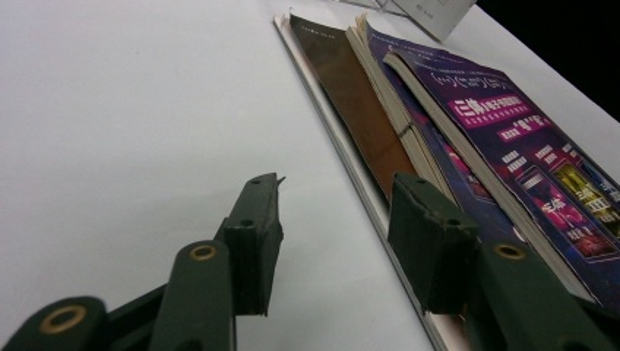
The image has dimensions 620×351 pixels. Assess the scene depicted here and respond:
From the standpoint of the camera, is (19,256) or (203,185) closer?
(19,256)

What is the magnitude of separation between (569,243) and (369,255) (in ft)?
0.40

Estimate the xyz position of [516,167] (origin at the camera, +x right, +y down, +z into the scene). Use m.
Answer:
(0.138, -0.006, 0.210)

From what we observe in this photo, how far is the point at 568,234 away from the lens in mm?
181

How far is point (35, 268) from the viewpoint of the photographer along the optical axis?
98mm

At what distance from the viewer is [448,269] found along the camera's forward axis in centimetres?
7.4

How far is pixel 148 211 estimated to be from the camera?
0.402 feet

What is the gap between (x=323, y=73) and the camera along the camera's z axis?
22.1 centimetres

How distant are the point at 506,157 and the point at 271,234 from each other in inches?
7.77

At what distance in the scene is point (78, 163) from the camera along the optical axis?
124 mm

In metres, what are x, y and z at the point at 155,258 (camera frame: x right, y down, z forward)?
(-0.055, 0.029, 0.113)

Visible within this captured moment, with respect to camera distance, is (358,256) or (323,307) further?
(358,256)

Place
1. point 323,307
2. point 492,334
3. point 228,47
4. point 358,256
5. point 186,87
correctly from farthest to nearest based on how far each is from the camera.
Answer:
point 228,47
point 186,87
point 358,256
point 323,307
point 492,334

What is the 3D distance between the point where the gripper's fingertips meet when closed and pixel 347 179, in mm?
62

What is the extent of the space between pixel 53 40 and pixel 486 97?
11.82 inches

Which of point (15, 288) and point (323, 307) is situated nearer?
point (15, 288)

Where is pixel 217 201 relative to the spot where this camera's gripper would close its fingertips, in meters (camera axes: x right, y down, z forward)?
(-0.050, 0.003, 0.023)

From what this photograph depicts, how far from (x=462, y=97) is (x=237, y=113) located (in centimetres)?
17.9

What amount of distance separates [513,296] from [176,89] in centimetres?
17.0

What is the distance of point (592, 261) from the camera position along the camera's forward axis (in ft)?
0.57

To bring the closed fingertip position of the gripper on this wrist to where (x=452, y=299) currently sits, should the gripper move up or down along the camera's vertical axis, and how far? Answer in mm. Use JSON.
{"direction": "down", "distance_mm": 22}

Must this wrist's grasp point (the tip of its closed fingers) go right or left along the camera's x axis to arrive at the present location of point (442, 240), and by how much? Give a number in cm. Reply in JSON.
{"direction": "right", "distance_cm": 2.1}

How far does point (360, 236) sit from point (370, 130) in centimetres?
7.7

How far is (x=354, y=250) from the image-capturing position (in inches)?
5.79

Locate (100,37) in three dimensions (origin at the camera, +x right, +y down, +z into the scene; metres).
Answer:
(-0.115, -0.076, 0.172)

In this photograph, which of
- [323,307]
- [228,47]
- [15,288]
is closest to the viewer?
[15,288]

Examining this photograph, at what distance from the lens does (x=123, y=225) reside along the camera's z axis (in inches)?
4.56
